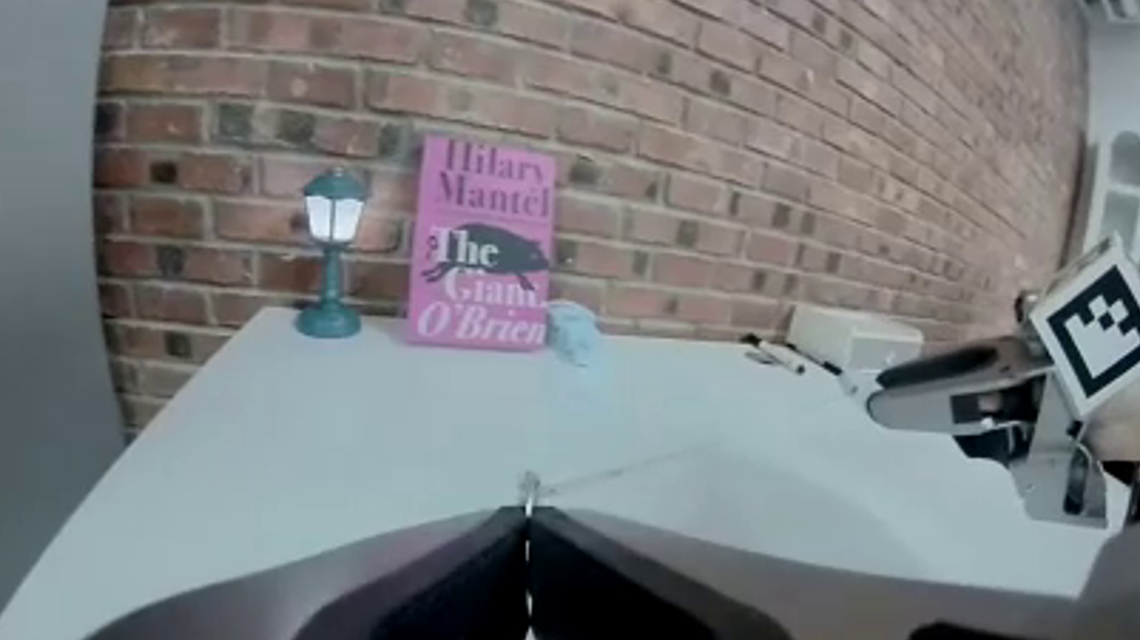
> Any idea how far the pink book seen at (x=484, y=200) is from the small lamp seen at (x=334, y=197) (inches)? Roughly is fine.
7 inches
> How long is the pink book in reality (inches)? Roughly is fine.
9 inches
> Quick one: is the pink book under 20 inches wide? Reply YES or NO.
YES
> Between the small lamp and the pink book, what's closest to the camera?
the small lamp
